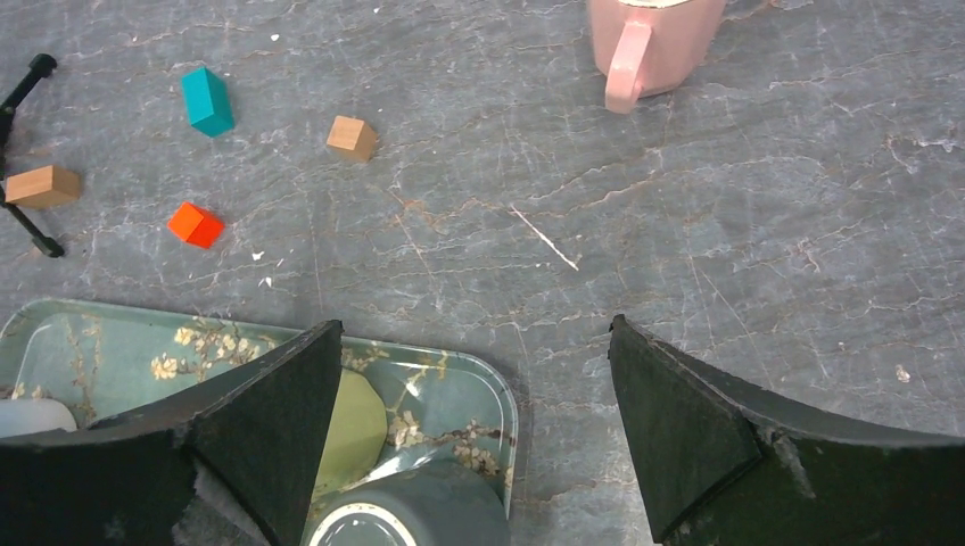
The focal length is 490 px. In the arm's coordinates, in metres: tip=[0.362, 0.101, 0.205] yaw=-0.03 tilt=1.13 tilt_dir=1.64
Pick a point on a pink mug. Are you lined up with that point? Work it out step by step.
Pink mug: at (651, 33)
Going straight down, the gripper lands at: (536, 364)
Error right in the picture ≈ 0.076 m
Error up in the picture ≈ 0.171 m
Picture right, in the arm's axes = (cos(yaw), sin(yaw)) = (cos(-0.03), sin(-0.03)) = (1.000, -0.030)
Picture up, in the arm's axes = (-sin(yaw), cos(yaw)) = (0.030, 1.000)
Move = error right × picture right + error up × picture up = 0.076 × (1.000, -0.030) + 0.171 × (0.030, 1.000) = (0.081, 0.169) m
Goal = tip + move = (0.362, 0.101) + (0.081, 0.169) = (0.443, 0.270) m
Length of the move = √(0.081² + 0.169²) = 0.187 m
Lined up (within 0.02 m)? 0.187 ≥ 0.02, so no
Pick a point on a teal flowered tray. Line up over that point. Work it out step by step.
Teal flowered tray: at (108, 357)
Going straight down, the gripper lands at: (536, 364)
Error right in the picture ≈ -0.351 m
Error up in the picture ≈ 0.007 m
Picture right, in the arm's axes = (cos(yaw), sin(yaw)) = (cos(-0.03), sin(-0.03)) = (1.000, -0.030)
Picture up, in the arm's axes = (-sin(yaw), cos(yaw)) = (0.030, 1.000)
Move = error right × picture right + error up × picture up = -0.351 × (1.000, -0.030) + 0.007 × (0.030, 1.000) = (-0.351, 0.018) m
Goal = tip + move = (0.362, 0.101) + (-0.351, 0.018) = (0.011, 0.119) m
Length of the move = √((-0.351)² + 0.018²) = 0.351 m
Lined up before the move (within 0.02 m)? 0.351 ≥ 0.02, so no
